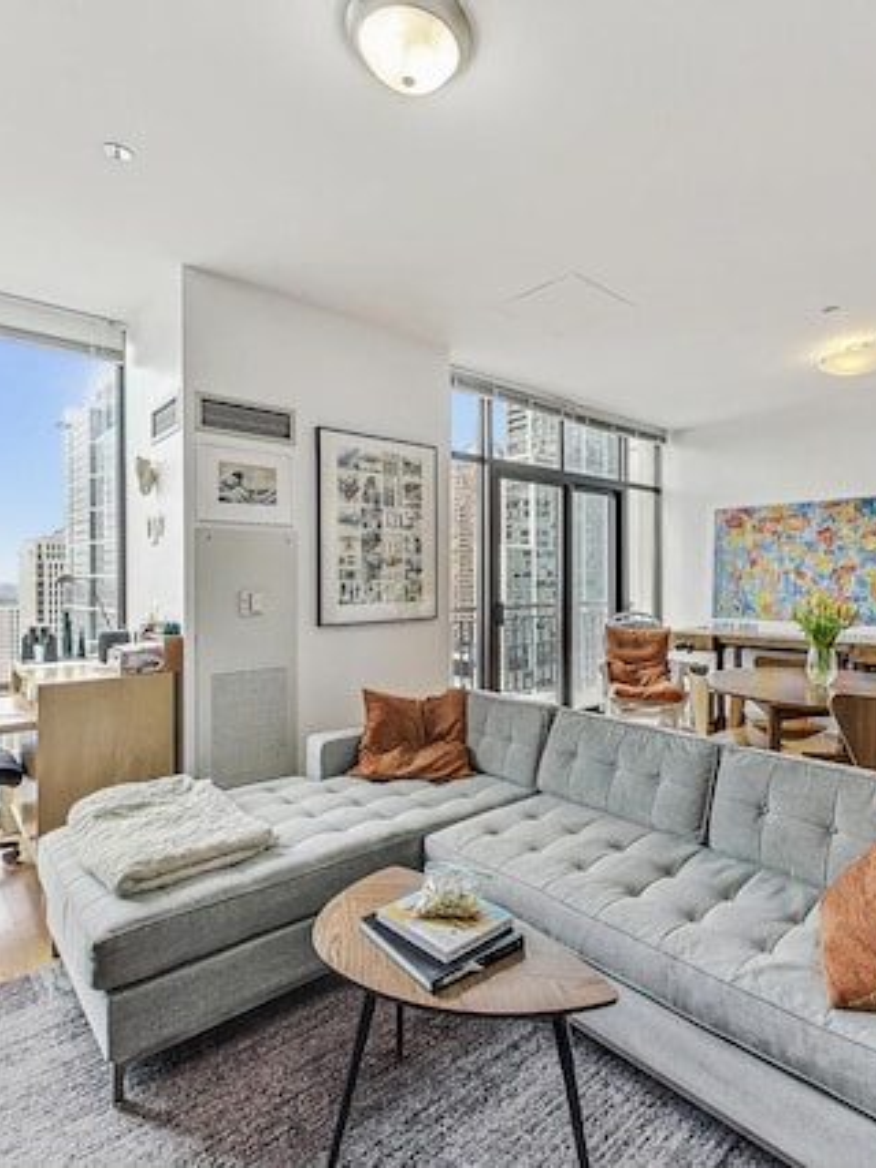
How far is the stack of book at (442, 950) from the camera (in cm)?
145.6
